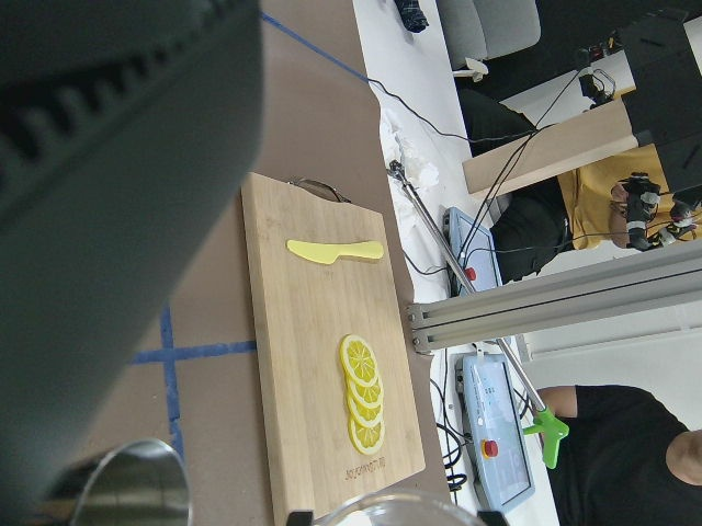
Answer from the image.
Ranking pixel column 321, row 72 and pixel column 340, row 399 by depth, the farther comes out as pixel column 321, row 72.
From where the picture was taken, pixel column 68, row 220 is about 72 millimetres away.
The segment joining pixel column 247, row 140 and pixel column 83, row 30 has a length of 45 millimetres.
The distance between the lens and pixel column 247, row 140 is 116 millimetres.
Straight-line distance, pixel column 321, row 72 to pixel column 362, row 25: 470 millimetres.
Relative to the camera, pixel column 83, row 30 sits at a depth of 75 millimetres.
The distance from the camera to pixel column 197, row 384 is 411 millimetres.
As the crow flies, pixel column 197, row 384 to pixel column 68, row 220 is 364 millimetres.
